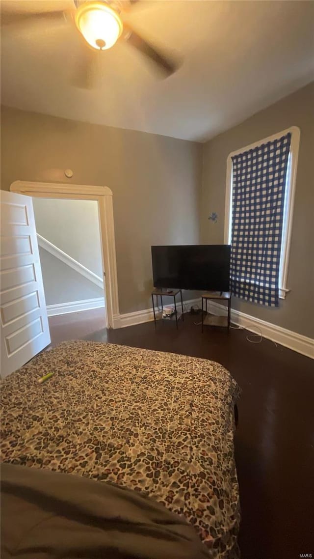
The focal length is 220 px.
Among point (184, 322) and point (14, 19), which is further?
point (184, 322)

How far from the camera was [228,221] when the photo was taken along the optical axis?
3.40 metres

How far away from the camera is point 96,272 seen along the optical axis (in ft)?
15.4

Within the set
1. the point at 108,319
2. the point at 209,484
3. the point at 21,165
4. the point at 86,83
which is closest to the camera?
the point at 209,484

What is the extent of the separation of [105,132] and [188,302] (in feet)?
9.61

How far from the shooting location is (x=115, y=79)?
205cm

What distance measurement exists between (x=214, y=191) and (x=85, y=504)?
3790 mm

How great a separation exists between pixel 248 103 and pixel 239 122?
44cm

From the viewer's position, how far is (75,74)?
1.97 metres

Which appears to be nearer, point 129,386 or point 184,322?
point 129,386

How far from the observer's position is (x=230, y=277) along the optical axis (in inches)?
133

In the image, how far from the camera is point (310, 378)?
7.22ft

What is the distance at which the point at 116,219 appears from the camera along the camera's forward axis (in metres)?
3.23

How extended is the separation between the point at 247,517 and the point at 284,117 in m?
3.49

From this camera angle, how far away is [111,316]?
3453 millimetres

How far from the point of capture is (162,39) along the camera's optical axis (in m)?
1.68

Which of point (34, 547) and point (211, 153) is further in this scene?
point (211, 153)

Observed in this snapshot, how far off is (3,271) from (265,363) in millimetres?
2928

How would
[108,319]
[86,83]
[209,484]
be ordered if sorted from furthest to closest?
[108,319], [86,83], [209,484]

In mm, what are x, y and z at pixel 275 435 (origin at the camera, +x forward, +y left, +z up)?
(1624, -868, -1140)

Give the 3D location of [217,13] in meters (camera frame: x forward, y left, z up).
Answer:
(1.49, -0.41, 1.78)

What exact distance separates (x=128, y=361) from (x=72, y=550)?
2.96 ft

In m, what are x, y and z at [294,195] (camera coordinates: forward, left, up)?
(2.51, -1.54, 0.94)
